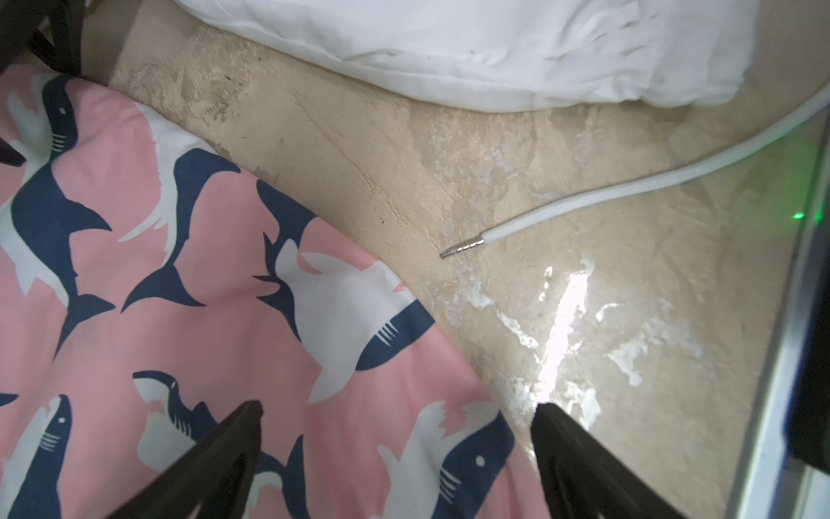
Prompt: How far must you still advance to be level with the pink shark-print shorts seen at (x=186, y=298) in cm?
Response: The axial distance from the jaws to the pink shark-print shorts seen at (x=186, y=298) is 6.9 cm.

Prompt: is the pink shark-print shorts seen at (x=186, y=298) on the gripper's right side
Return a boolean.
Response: False

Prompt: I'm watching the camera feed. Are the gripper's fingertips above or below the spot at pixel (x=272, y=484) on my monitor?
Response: The gripper's fingertips appear above the spot at pixel (x=272, y=484) in the photo.

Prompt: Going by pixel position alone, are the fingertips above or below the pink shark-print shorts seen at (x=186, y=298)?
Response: The fingertips appear below the pink shark-print shorts seen at (x=186, y=298) in the image.

